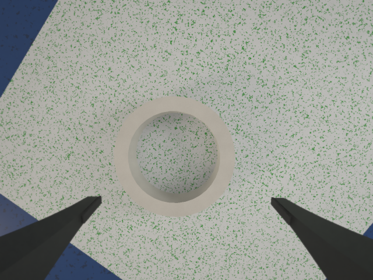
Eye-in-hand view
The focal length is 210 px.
the roll of tape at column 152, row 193 sideways correction	0.029 metres to the left
the roll of tape distance along gripper axis	0.065 metres
